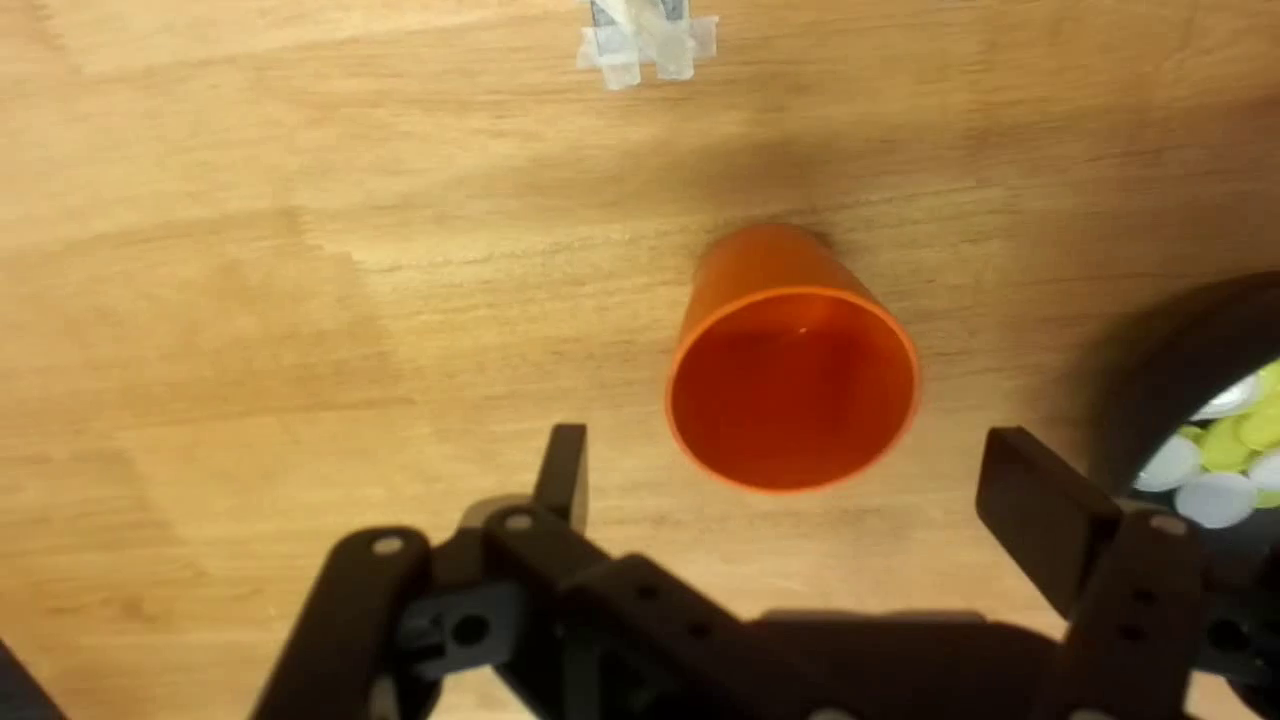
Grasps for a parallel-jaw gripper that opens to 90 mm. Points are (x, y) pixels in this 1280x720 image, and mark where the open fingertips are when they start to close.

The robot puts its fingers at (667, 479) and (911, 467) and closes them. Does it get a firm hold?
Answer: No

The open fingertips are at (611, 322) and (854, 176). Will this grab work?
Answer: No

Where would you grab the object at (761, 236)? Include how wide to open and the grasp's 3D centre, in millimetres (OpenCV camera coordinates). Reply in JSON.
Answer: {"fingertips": [[649, 379], [920, 319]], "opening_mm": 90, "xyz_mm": [45, -4, 243]}

